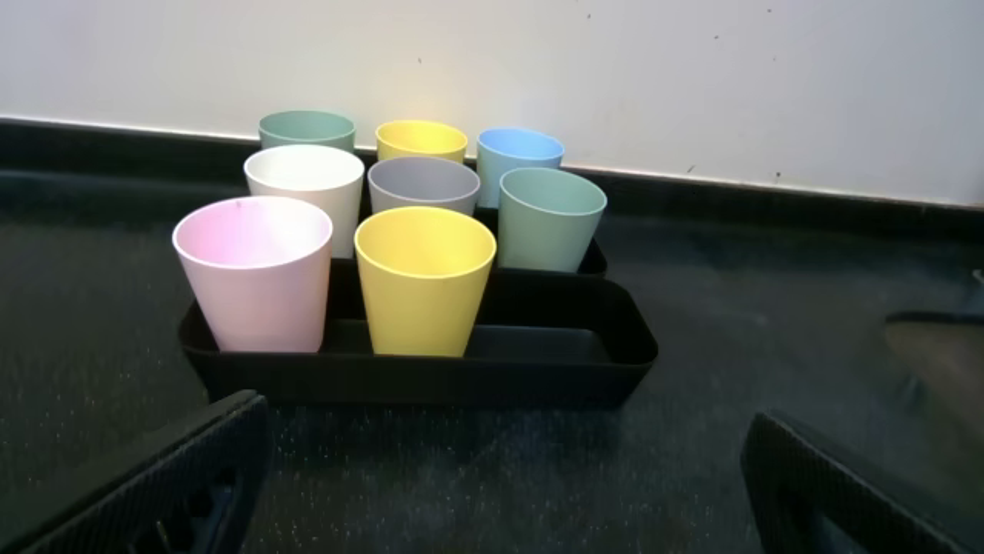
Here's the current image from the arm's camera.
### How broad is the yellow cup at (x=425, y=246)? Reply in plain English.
The span of the yellow cup at (x=425, y=246) from edge to edge is 66 mm.

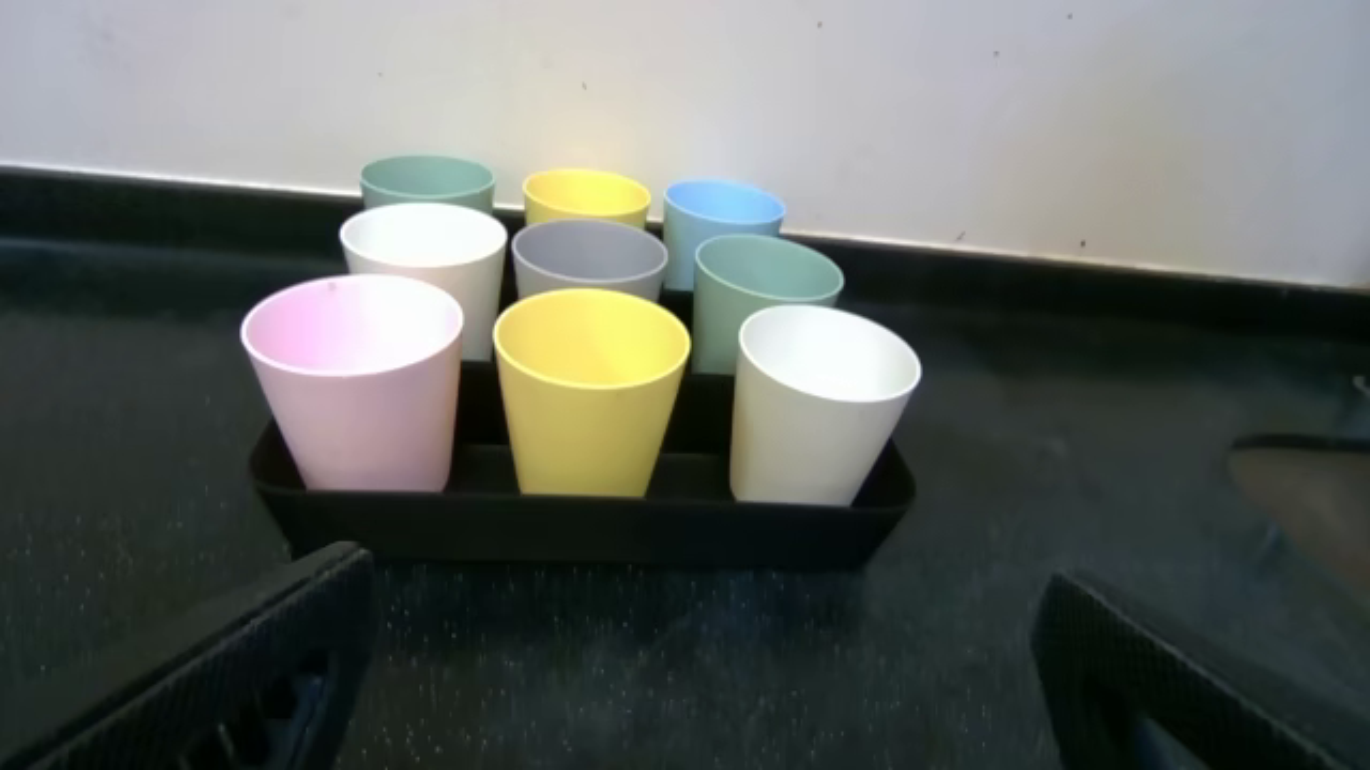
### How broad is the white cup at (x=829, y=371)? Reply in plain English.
The span of the white cup at (x=829, y=371) from edge to edge is 65 mm.

